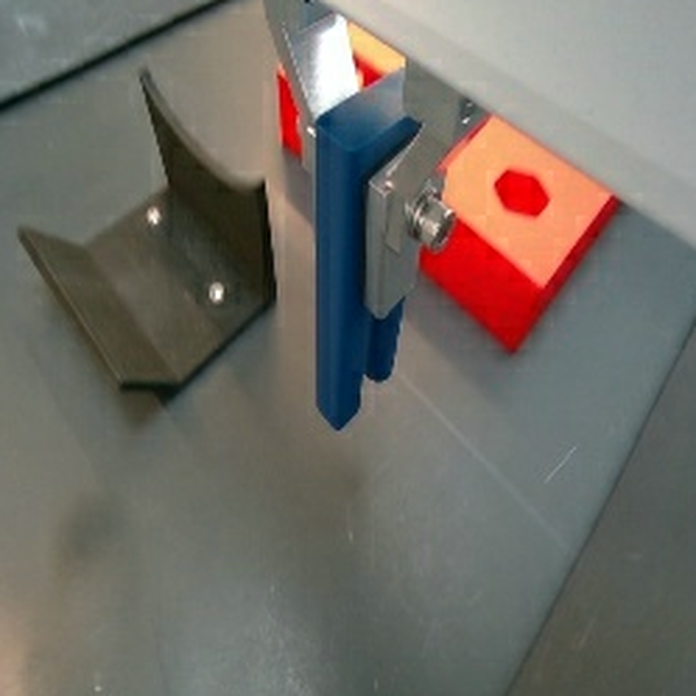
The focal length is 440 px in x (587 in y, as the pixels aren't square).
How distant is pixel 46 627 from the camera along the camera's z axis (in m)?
0.204

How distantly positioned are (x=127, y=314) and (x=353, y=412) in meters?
0.171

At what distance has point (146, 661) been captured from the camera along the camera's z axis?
0.654 feet

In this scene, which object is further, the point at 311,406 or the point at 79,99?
the point at 79,99

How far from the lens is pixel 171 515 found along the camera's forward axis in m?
0.229

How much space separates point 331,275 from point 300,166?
0.238m

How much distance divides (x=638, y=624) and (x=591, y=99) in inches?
7.35

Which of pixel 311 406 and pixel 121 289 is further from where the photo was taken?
pixel 121 289

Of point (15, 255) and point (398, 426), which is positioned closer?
point (398, 426)

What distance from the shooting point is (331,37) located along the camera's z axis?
12.5cm

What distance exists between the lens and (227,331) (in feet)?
0.896

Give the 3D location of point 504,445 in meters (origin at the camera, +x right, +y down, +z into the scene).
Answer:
(0.091, 0.043, 0.254)

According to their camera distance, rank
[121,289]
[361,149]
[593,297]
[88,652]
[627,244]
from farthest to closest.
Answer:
[627,244] → [593,297] → [121,289] → [88,652] → [361,149]

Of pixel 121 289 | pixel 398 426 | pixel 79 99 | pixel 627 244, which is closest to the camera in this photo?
pixel 398 426

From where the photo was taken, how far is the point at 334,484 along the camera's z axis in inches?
9.43

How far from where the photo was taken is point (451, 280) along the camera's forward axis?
29.3 cm

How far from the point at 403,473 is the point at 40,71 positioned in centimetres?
41.4

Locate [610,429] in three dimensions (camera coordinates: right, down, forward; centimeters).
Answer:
(15.8, 3.7, 26.1)

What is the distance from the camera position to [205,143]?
14.33 inches

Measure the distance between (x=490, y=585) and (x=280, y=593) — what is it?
10.5 centimetres

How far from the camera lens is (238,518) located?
230mm

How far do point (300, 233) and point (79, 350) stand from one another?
15.8cm

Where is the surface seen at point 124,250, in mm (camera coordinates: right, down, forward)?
(-155, -51, 299)
